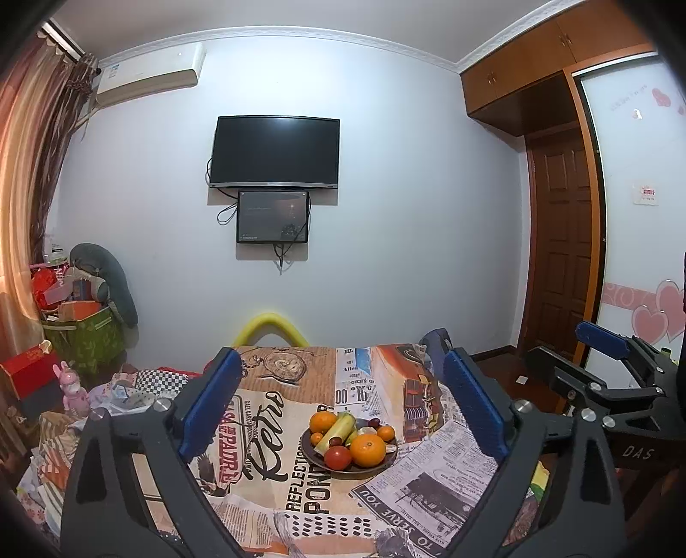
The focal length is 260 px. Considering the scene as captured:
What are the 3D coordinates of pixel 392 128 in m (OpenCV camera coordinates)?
(0.323, -0.980, 1.532)

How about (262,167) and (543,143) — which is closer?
(262,167)

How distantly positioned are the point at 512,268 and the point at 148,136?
9.644 feet

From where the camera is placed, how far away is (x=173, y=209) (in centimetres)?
126.7

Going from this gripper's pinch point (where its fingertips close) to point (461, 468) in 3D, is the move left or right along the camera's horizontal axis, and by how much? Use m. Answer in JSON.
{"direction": "right", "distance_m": 0.227}

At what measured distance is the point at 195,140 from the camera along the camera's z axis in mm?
1239

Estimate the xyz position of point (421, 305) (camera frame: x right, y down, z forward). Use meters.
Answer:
(0.530, 0.199, 1.748)

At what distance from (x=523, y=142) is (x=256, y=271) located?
2.475 meters

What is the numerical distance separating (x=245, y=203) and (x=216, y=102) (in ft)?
2.403

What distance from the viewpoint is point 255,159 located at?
129.1 cm

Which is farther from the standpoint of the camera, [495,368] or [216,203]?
[495,368]

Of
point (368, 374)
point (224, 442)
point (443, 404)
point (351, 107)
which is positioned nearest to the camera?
point (224, 442)

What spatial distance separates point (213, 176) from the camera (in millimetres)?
1244

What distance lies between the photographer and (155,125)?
1139mm

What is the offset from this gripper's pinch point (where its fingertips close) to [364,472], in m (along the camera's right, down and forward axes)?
(0.039, 0.325, 0.257)

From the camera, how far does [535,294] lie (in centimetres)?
182.1

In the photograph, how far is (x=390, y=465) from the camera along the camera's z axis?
40.6 cm

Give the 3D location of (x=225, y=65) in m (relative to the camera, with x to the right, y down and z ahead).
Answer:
(-0.777, -1.386, 1.186)

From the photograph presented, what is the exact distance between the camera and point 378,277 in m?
1.639

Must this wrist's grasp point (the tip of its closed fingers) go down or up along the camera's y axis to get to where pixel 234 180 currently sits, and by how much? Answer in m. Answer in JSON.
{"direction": "up", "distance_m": 0.558}

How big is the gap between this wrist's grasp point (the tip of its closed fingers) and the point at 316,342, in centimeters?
151.7

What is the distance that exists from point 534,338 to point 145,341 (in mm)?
2965

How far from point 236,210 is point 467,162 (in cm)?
165.6

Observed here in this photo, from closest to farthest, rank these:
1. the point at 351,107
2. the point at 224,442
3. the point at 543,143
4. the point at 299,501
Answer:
the point at 299,501
the point at 224,442
the point at 351,107
the point at 543,143

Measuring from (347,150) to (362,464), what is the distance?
155.6 cm

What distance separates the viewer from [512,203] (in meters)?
1.880
